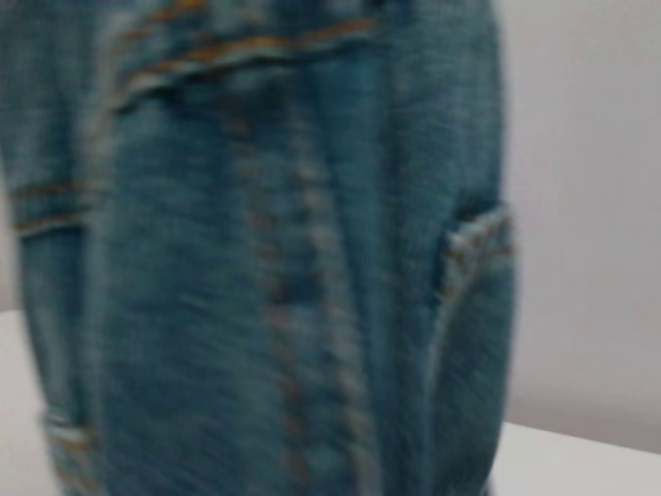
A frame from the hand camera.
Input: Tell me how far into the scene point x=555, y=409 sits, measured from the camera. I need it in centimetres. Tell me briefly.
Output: Along the camera's viewing axis, point x=555, y=409 is 36.5 centimeters out.
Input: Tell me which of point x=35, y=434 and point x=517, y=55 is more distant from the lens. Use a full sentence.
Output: Of point x=35, y=434 and point x=517, y=55, the more distant from the viewpoint is point x=35, y=434.
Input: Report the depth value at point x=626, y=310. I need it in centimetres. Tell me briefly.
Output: By my estimate, point x=626, y=310 is 32.5 centimeters from the camera.
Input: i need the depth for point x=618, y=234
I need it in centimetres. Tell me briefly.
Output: The camera is separated from point x=618, y=234 by 31.5 centimeters.
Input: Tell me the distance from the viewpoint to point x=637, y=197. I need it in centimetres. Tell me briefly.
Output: By my estimate, point x=637, y=197 is 30.5 centimeters from the camera.
